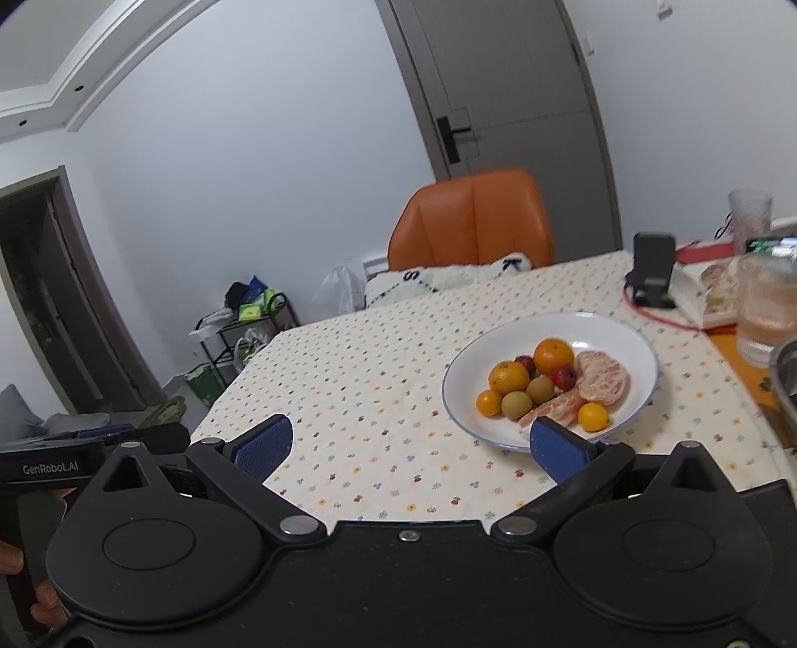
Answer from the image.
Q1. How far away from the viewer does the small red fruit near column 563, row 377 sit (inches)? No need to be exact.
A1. 13 inches

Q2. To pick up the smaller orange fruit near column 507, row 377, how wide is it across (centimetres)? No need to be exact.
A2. 4 centimetres

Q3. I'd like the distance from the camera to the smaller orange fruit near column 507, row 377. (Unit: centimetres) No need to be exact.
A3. 34 centimetres

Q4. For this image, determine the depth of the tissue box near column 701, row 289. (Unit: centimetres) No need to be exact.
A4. 32 centimetres

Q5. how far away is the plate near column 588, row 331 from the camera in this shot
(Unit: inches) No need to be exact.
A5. 15 inches

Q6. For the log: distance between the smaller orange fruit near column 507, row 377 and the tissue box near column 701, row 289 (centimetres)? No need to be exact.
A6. 25 centimetres

